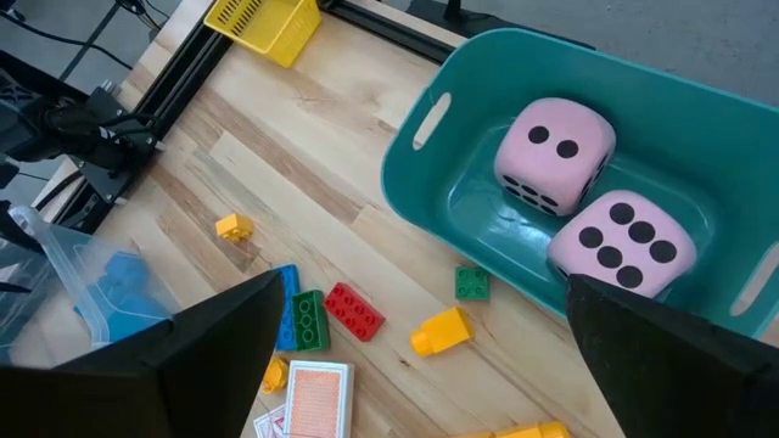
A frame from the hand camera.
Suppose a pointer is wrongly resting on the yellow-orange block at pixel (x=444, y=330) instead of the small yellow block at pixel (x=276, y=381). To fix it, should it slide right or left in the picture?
Left.
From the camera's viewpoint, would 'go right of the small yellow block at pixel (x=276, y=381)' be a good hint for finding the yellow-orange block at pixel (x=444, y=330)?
Yes.
